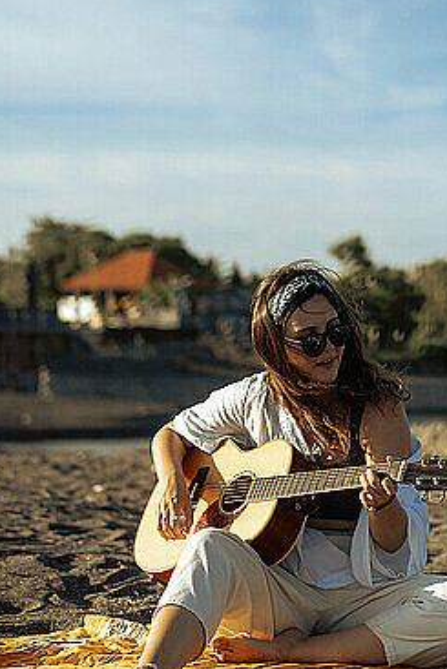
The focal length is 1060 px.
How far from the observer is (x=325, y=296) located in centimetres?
331

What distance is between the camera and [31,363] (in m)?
33.0

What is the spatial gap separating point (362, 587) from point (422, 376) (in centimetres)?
2899

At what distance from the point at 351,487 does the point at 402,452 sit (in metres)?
0.22

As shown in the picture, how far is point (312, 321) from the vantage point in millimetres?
3278

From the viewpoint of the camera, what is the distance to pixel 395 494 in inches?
118

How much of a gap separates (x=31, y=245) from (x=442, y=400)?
47.4 meters

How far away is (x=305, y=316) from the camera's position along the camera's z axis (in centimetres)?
328

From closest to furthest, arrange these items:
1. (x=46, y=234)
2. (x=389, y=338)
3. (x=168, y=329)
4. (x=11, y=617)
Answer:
(x=11, y=617) < (x=389, y=338) < (x=168, y=329) < (x=46, y=234)

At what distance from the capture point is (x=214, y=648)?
3.44 meters

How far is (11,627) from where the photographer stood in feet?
13.2

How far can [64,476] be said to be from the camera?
1039 cm

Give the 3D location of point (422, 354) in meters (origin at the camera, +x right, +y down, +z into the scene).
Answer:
(5.55, 0.56, 29.34)

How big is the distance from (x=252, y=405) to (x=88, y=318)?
52.2m

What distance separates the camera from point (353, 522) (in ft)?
10.7

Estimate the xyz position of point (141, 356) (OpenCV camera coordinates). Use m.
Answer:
(-2.67, 0.72, 34.60)

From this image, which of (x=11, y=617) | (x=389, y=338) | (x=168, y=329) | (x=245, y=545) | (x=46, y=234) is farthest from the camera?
(x=46, y=234)

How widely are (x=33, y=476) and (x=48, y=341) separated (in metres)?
24.2

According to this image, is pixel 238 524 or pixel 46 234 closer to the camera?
pixel 238 524

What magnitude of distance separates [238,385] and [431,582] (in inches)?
35.3

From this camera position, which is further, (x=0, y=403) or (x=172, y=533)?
(x=0, y=403)

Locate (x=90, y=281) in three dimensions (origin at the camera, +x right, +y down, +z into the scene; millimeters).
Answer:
(-7383, -2929, 59224)
